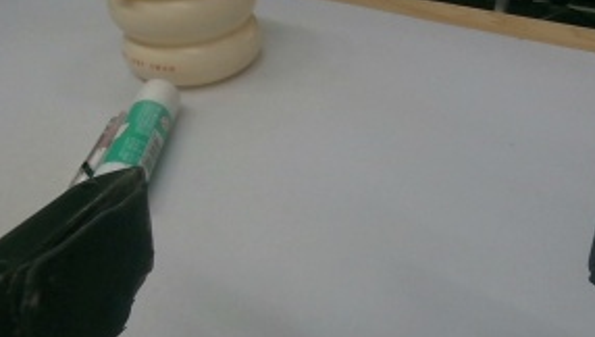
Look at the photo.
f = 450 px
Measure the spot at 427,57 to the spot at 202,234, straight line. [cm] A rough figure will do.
22
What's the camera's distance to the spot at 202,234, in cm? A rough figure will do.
22
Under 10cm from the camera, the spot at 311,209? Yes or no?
no
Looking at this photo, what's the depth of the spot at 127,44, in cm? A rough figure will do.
32
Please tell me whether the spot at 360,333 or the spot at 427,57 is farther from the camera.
spot at 427,57
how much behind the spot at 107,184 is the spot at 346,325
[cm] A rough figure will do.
10
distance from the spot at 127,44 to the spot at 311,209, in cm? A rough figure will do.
19
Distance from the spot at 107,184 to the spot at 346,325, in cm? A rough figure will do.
13
